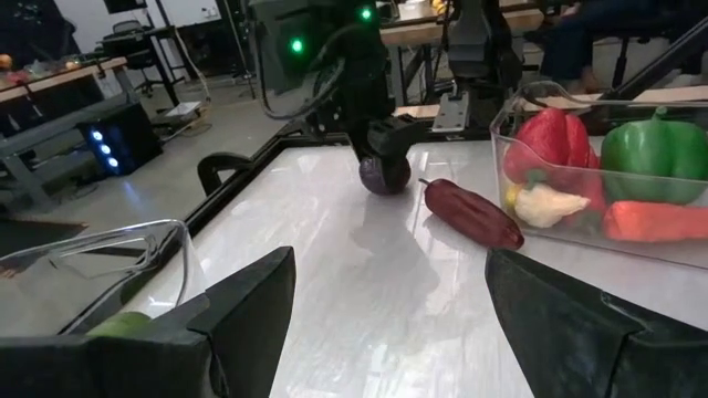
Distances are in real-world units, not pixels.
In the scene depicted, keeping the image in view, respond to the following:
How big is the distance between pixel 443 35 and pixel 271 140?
1209 mm

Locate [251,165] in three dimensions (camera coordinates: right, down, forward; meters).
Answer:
(-0.170, -0.060, 0.576)

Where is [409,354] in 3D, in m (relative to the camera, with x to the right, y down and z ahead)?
(0.041, 0.118, 0.277)

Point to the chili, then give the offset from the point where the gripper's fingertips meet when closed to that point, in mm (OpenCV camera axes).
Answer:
[475, 213], offset (108, -8, 249)

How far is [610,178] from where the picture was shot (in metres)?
0.278

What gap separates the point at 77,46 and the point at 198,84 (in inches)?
58.36

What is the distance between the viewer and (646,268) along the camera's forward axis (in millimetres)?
302

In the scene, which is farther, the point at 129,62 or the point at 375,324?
the point at 129,62

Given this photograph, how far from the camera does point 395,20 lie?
1783 mm

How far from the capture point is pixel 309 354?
29.4 centimetres

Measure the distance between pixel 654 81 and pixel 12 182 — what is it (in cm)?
361.0

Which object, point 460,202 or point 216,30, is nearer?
point 460,202

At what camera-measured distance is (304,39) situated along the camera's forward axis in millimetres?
313

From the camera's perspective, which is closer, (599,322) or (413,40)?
(599,322)

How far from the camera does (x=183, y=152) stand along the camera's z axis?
3.045 meters

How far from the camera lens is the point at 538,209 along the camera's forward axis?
32.9 cm

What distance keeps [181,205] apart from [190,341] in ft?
7.888

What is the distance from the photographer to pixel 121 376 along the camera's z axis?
4.1 centimetres
